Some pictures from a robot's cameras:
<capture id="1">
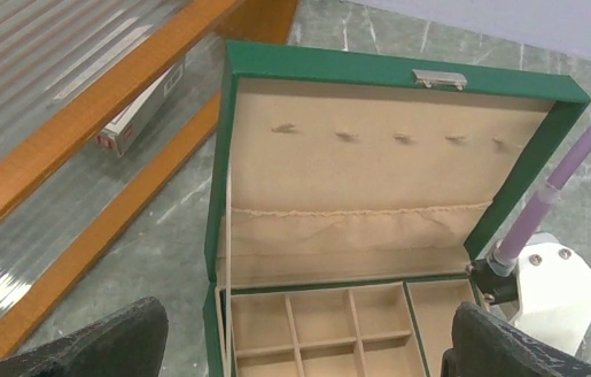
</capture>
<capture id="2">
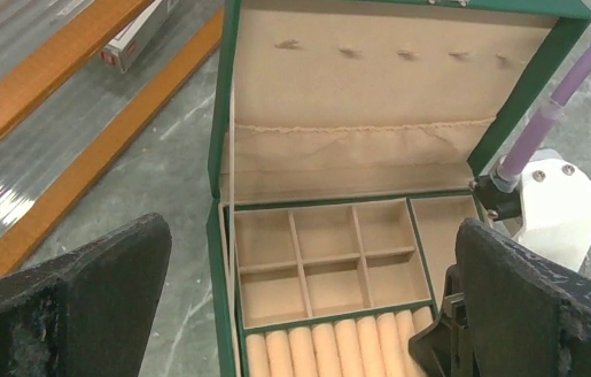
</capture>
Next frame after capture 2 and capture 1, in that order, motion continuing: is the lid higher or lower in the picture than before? lower
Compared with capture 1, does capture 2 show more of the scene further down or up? down
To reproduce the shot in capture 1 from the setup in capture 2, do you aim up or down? up
